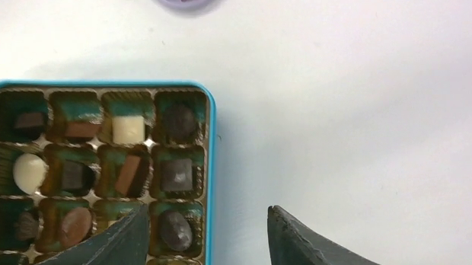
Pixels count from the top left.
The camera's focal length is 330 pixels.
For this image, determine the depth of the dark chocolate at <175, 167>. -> 0.262 m
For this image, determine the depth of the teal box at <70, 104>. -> 0.272 m
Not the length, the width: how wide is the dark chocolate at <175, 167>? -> 0.024 m
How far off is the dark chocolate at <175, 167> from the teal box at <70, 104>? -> 0.103 m
